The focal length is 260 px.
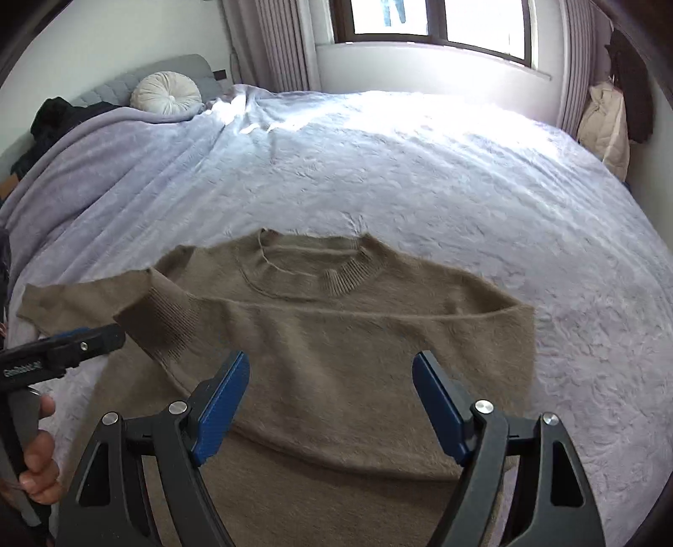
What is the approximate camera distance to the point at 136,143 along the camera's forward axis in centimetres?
52.0

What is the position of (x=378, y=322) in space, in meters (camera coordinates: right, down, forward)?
(0.042, 0.030, 0.219)

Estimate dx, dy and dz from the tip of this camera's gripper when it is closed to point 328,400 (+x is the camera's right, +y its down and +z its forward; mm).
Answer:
(-2, 49, 54)

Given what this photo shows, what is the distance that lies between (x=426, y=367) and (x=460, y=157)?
1.651 feet

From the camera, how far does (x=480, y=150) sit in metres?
0.449

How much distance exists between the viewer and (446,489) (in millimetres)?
126

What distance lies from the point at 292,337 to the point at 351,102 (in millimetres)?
1029

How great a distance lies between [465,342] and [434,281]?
0.226ft

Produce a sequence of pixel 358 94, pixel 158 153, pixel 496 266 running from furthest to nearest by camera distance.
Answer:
pixel 358 94 → pixel 158 153 → pixel 496 266

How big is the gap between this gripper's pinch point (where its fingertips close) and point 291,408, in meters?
0.082

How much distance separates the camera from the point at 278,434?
169mm

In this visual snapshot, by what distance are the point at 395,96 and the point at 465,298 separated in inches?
41.35

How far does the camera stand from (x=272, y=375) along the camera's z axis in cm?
20.0

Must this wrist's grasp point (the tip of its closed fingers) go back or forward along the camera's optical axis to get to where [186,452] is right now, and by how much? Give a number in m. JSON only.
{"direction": "back", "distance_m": 0.077}

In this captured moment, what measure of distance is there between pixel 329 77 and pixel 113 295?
1.788 meters

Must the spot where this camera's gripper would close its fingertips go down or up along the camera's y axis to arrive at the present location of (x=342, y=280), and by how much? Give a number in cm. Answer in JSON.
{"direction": "up", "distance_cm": 4.3}

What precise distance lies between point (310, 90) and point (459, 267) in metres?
1.738

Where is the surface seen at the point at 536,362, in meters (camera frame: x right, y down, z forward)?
(0.187, 0.068, 0.171)

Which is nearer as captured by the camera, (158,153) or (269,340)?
(269,340)

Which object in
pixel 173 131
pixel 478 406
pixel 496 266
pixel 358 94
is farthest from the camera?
pixel 358 94

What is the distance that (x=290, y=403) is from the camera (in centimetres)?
18.4

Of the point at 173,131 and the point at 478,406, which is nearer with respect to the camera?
the point at 478,406

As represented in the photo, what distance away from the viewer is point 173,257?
315 millimetres

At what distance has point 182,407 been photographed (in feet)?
0.225

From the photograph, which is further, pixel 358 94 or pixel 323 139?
pixel 358 94

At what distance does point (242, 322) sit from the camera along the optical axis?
228 millimetres

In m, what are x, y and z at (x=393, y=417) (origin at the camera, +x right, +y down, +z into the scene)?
(0.046, 0.094, 0.168)
